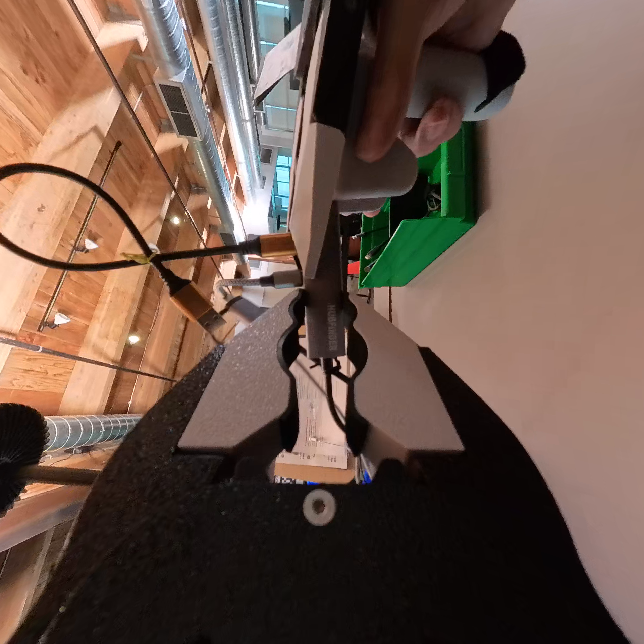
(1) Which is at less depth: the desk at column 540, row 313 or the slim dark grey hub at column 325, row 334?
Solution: The slim dark grey hub
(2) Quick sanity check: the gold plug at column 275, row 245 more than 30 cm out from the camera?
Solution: No
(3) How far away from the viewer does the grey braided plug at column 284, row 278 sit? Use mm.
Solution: About 142 mm
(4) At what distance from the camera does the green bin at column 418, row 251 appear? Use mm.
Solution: About 437 mm
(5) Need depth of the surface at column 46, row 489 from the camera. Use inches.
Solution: About 85.8 in
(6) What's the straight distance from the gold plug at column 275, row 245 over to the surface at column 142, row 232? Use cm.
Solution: About 436.3 cm
